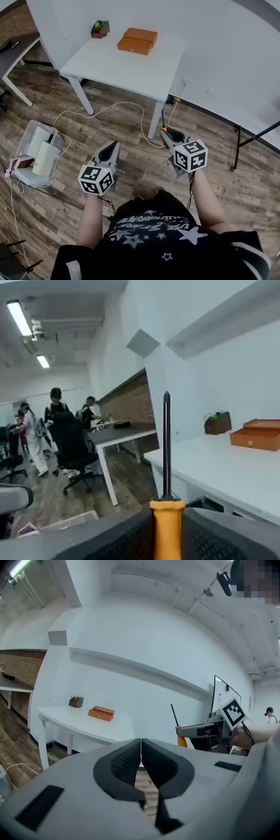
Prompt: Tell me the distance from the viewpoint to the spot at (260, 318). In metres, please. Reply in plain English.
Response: Roughly 0.78 metres from the viewpoint.

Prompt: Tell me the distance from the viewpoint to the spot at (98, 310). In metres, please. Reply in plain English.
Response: Roughly 3.57 metres from the viewpoint.

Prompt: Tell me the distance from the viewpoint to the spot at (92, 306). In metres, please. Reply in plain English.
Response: Roughly 3.46 metres from the viewpoint.

